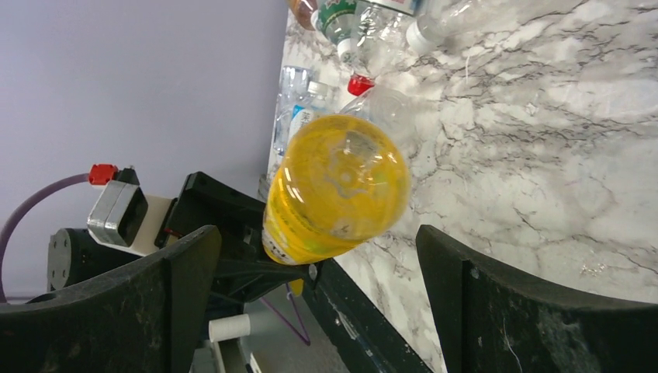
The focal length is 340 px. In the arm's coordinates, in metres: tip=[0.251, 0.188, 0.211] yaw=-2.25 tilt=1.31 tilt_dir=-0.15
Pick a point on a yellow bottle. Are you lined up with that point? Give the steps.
Yellow bottle: at (339, 189)
Going straight down, the gripper lands at: (363, 229)
Gap right in the picture ≈ -0.008 m
Gap up in the picture ≈ 0.019 m
Picture right, in the arm's axes = (cos(yaw), sin(yaw)) = (cos(-2.25), sin(-2.25)) = (-0.628, -0.778)
Picture up, in the arm's axes = (-sin(yaw), cos(yaw)) = (0.778, -0.628)
Move = gap right × picture right + gap up × picture up = -0.008 × (-0.628, -0.778) + 0.019 × (0.778, -0.628) = (0.020, -0.006) m
New position = tip + move = (0.251, 0.188) + (0.020, -0.006) = (0.271, 0.182) m
Length of the move = √(0.020² + (-0.006)²) = 0.021 m
Lined up (within 0.02 m)? 0.021 ≥ 0.02, so no
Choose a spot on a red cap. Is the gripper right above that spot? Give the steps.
Red cap: at (359, 85)
Going straight down, the gripper lands at: (363, 229)
Gap right in the picture ≈ -0.188 m
Gap up in the picture ≈ 0.169 m
Picture right, in the arm's axes = (cos(yaw), sin(yaw)) = (cos(-2.25), sin(-2.25)) = (-0.628, -0.778)
Picture up, in the arm's axes = (-sin(yaw), cos(yaw)) = (0.778, -0.628)
Move = gap right × picture right + gap up × picture up = -0.188 × (-0.628, -0.778) + 0.169 × (0.778, -0.628) = (0.250, 0.040) m
New position = tip + move = (0.251, 0.188) + (0.250, 0.040) = (0.501, 0.228) m
Length of the move = √(0.250² + 0.040²) = 0.253 m
Lined up (within 0.02 m)? 0.253 ≥ 0.02, so no
